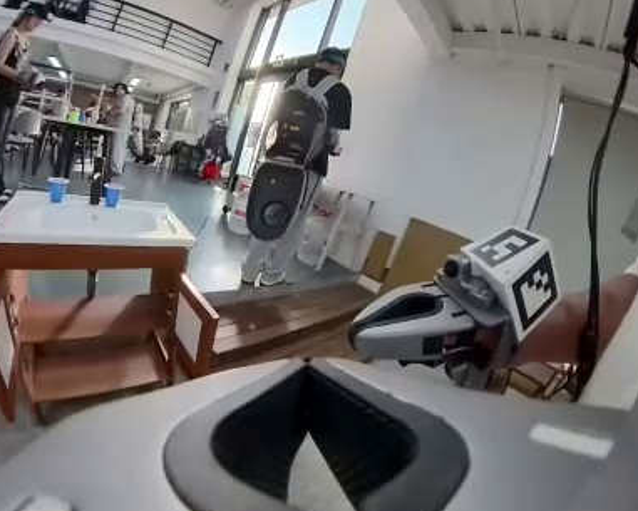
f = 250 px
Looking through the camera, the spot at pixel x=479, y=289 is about 0.20 metres away.
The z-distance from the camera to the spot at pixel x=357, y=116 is 2.61 metres.
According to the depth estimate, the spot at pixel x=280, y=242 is 1.65 metres from the camera.
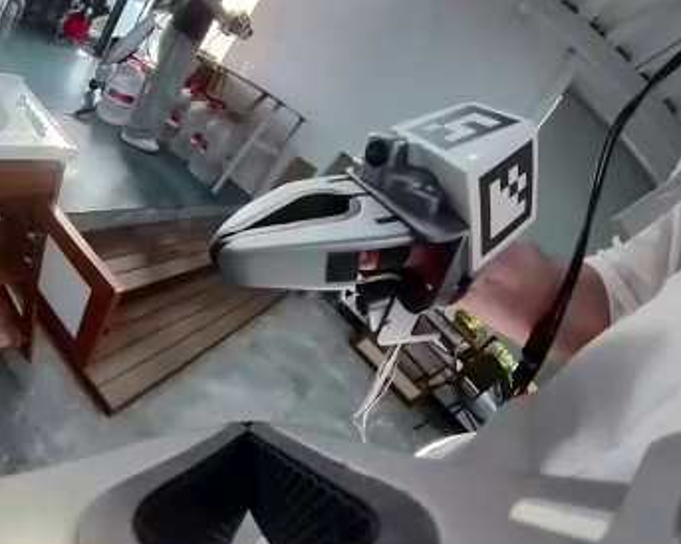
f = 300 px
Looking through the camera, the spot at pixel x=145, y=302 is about 1.04 metres away.
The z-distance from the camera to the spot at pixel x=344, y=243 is 0.15 metres.
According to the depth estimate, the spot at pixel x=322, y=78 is 2.12 metres from the camera.
